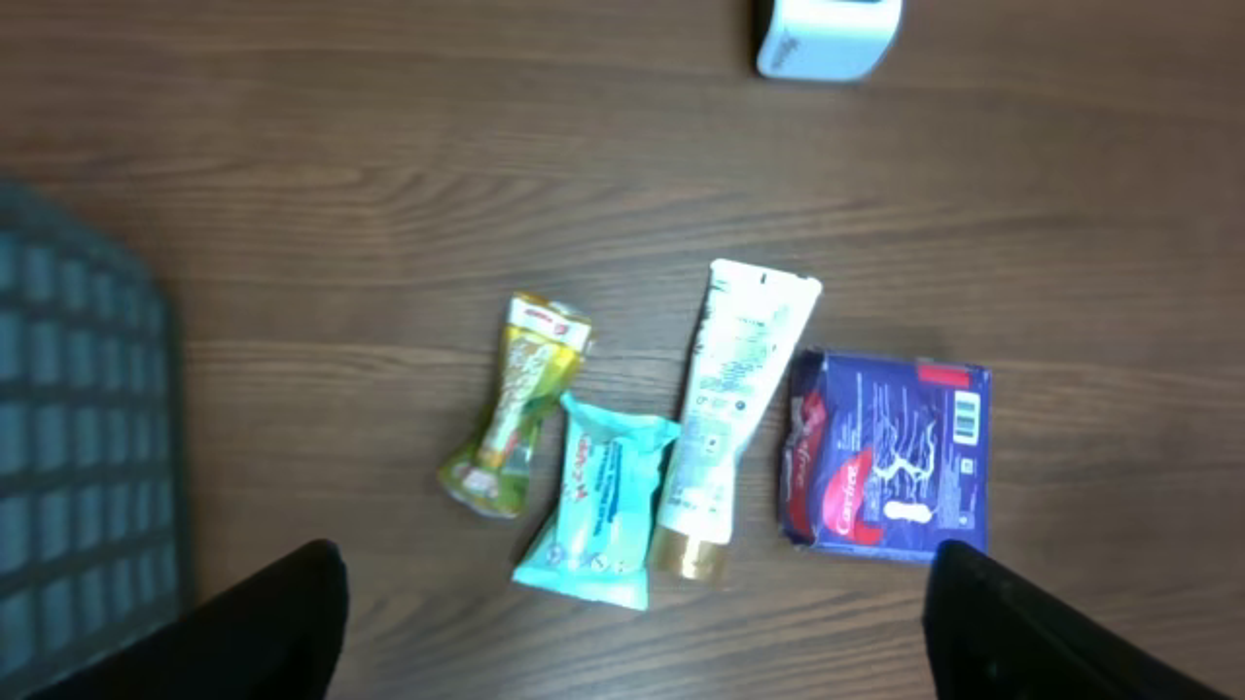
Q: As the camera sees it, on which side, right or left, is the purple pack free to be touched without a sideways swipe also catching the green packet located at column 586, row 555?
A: right
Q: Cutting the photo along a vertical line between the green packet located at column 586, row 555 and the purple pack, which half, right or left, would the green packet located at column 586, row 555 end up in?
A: left
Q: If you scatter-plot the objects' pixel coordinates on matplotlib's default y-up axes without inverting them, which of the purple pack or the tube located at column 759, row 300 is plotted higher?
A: the purple pack
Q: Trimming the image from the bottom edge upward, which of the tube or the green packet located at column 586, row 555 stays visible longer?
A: the tube
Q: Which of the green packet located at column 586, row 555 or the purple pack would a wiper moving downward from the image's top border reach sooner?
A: the purple pack
